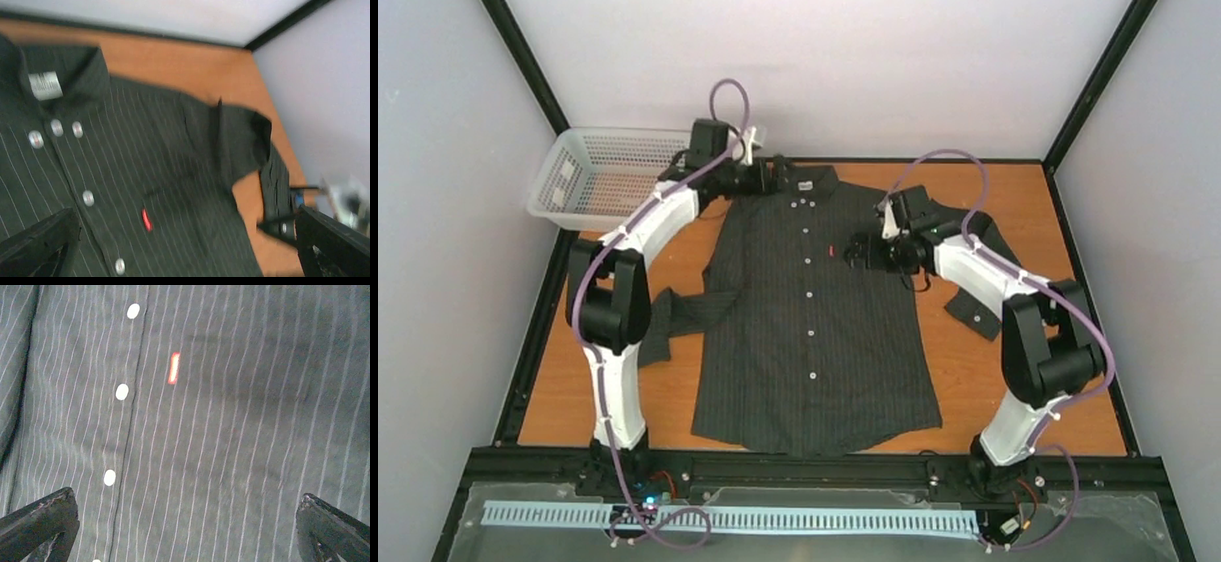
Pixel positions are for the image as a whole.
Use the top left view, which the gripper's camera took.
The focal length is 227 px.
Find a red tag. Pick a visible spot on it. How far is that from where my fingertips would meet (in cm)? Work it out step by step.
Where the fingertips would meet: pixel (186, 221), depth: about 9.5 cm
Red tag: pixel (146, 220), depth: about 28.2 cm
Forward = object depth - fingertip depth = 28.2 - 9.5 = 18.7 cm
Right of the fingertips: about -4.7 cm
Down from the fingertips: about 6.6 cm
Straight-line distance = sqrt(forward^2 + right^2 + down^2) = sqrt(18.7^2 + (-4.7)^2 + 6.6^2) = 20.4 cm
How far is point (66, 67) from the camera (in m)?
0.257
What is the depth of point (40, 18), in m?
0.280
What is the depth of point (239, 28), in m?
0.569
